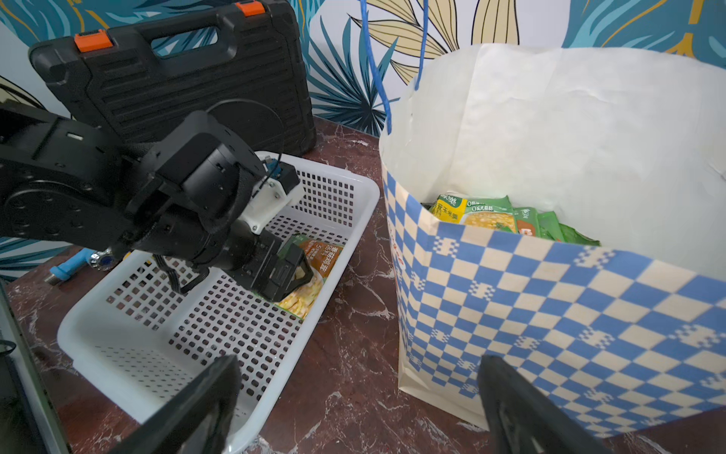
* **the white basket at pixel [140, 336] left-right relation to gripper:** Left
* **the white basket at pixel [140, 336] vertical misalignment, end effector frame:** 18.7cm down
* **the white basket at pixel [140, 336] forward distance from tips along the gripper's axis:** 17.4cm
